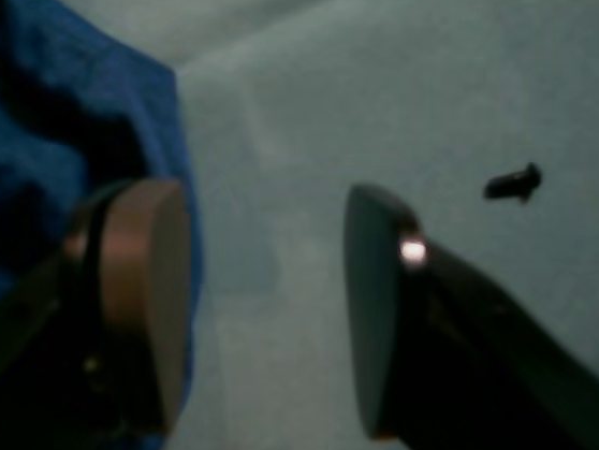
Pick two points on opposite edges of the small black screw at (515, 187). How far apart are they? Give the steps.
Actual span ≈ 2.0 cm
Opposite edges: (486, 199), (541, 177)
Span in pixels = √((541 − 486)² + (199 − 177)²) = 59 px
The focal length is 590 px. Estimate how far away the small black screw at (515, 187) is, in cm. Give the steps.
Distance from the camera = focal length × actual span ÷ span in pixels = 590 × 2.0 ÷ 59 = 20.0 cm
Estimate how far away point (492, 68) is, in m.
0.204
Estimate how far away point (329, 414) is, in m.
0.184
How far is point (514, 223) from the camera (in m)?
0.196
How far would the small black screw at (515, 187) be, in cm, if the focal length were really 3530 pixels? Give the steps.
Distance from the camera = focal length × actual span ÷ span in pixels = 3530 × 2.0 ÷ 59 = 119.7 cm
